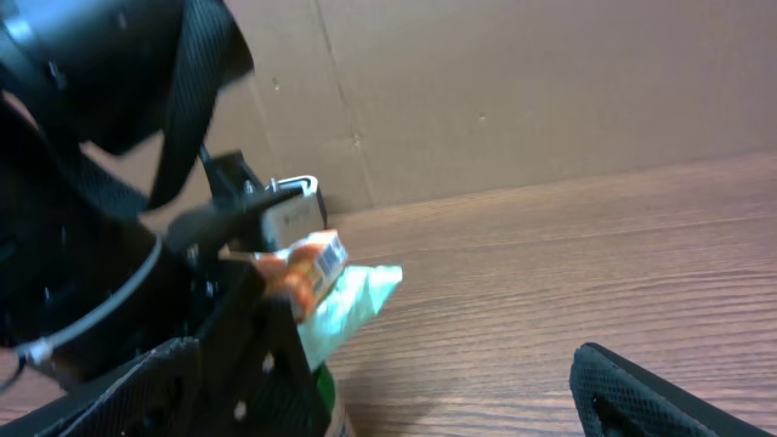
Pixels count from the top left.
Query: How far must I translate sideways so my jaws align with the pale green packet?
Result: 1.1 inches to the left
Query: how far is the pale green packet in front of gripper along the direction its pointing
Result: About 3.6 inches
